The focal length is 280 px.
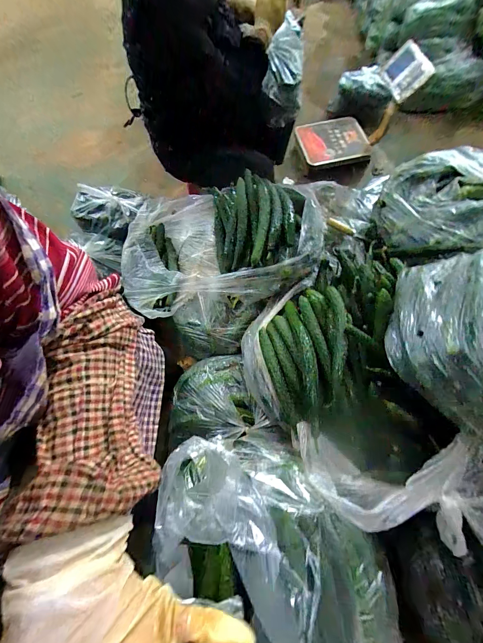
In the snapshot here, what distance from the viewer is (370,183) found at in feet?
4.63

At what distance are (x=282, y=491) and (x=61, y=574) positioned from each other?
0.37 meters

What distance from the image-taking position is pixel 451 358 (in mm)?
494

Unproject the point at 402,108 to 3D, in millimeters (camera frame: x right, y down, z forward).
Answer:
(936, -1240, 1649)

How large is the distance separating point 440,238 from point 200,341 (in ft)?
2.30

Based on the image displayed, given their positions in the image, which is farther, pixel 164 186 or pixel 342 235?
pixel 164 186

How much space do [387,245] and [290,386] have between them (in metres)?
0.49

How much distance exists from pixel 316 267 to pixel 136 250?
58.7cm

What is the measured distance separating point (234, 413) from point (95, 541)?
0.58m

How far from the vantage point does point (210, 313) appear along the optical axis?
0.86 meters

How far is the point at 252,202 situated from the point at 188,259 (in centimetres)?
28.8

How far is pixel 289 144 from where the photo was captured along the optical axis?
4.944 ft

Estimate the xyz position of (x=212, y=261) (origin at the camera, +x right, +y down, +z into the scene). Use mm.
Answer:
(-93, -193, 920)

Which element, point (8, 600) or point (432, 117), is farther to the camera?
point (432, 117)

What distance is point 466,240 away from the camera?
677 millimetres

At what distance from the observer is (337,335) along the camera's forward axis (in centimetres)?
64.7

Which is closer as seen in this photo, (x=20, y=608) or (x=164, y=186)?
(x=20, y=608)

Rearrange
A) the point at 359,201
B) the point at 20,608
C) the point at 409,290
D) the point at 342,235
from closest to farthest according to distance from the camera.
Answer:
the point at 20,608
the point at 409,290
the point at 342,235
the point at 359,201

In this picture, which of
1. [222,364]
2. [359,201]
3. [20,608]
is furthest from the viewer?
[359,201]

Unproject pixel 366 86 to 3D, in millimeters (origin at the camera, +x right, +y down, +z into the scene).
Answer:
(694, -1309, 1579)

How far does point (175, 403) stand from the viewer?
762mm

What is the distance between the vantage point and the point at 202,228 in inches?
38.36

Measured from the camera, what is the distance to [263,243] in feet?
2.55
